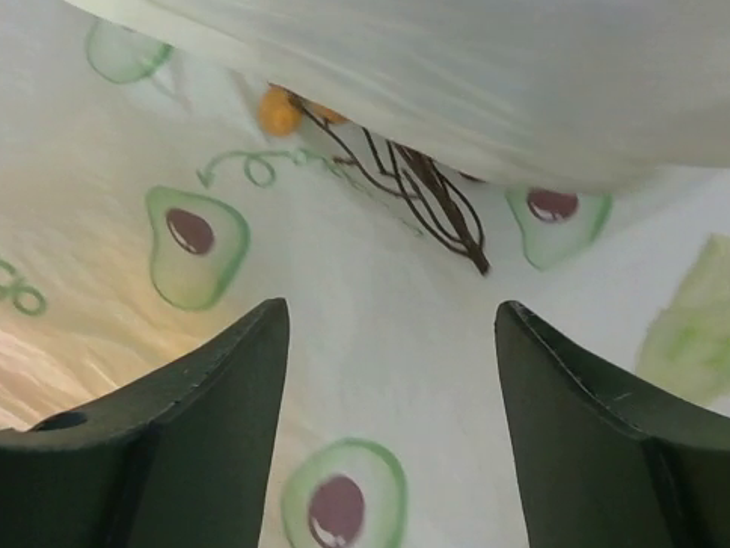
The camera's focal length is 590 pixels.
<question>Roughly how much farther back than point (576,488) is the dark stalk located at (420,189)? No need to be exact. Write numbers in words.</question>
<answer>Twenty centimetres</answer>
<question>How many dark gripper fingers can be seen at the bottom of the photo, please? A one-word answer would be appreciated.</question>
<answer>Two</answer>
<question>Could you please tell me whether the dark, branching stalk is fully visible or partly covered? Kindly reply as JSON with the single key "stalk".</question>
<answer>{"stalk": "partly covered"}</answer>
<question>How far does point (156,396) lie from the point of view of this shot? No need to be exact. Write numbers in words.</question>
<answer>Nine centimetres</answer>
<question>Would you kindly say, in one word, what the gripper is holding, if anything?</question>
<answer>Nothing</answer>
